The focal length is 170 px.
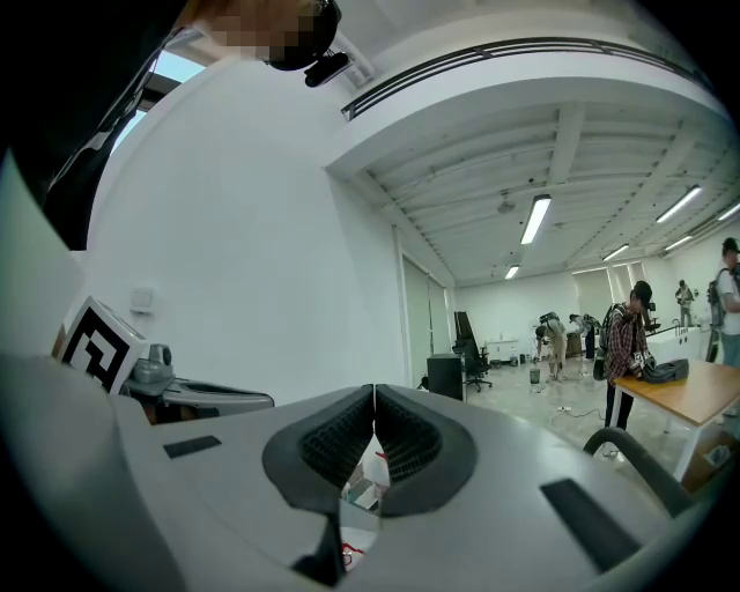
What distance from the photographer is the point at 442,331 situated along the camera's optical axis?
4.051 m

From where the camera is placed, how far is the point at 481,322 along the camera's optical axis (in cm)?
432.4

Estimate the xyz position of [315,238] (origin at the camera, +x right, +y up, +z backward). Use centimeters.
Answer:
(-36.5, 37.3, -100.4)

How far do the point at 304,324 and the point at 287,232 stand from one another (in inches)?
19.63

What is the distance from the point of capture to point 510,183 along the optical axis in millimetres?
1435

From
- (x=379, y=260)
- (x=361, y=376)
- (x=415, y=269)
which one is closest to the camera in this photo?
(x=361, y=376)

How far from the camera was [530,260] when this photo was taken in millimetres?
3405

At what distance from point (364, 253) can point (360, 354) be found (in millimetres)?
813

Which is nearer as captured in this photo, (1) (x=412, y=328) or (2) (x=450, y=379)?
(2) (x=450, y=379)

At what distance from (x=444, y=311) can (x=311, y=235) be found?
167.66 inches

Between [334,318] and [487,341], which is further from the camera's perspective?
[487,341]

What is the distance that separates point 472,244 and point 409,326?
1952 millimetres

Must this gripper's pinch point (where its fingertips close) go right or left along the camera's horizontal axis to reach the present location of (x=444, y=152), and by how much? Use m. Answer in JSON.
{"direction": "right", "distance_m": 0.627}

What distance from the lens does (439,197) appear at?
180.7 cm

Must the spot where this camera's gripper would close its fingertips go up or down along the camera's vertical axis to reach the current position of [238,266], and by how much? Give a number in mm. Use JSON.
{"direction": "up", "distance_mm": 194}

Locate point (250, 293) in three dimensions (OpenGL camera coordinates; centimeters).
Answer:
(-53.5, 2.8, -65.8)

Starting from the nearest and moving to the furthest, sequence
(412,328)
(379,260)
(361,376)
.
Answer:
1. (361,376)
2. (379,260)
3. (412,328)

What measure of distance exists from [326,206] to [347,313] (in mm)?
769

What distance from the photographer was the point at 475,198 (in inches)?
69.50

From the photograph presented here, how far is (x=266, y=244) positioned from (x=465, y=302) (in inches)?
196.53

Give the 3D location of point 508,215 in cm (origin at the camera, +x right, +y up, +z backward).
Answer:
(191.9, 121.0, -200.3)

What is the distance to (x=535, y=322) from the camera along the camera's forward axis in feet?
11.778

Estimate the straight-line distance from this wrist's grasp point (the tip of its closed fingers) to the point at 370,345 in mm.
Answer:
1257

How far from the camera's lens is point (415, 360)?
257.2 centimetres

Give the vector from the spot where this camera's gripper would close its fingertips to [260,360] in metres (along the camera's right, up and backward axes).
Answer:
(-0.482, -0.207, -0.543)

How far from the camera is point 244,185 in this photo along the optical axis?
25.32 inches

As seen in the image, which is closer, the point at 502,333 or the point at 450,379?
the point at 450,379
